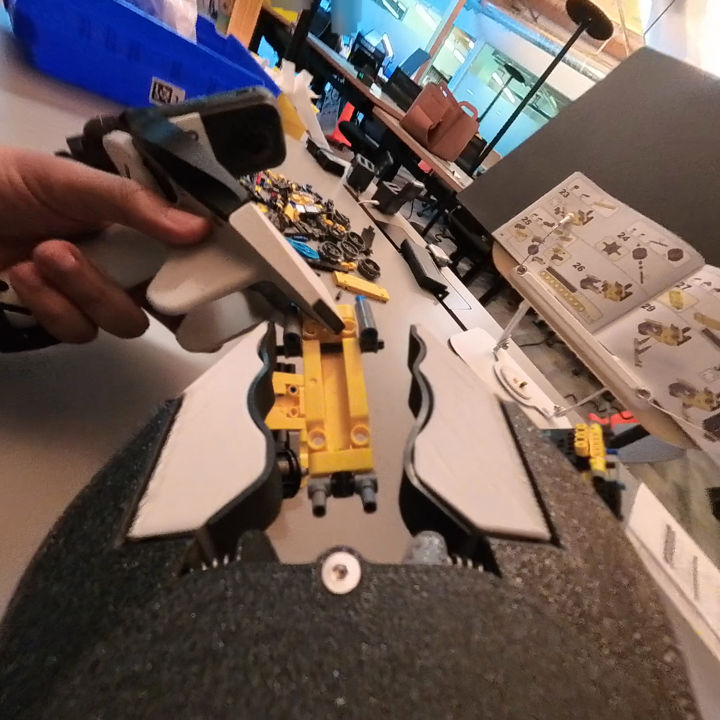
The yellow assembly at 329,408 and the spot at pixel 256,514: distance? approximately 65 mm
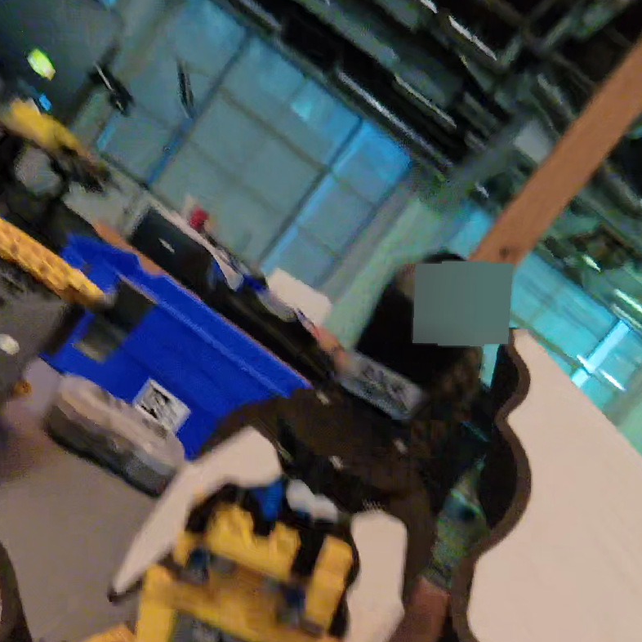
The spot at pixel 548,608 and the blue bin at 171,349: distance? approximately 483 mm
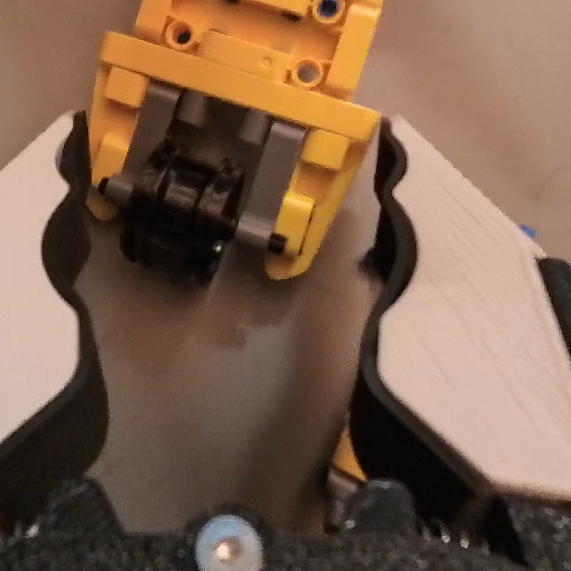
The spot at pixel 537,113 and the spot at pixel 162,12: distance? approximately 120 mm
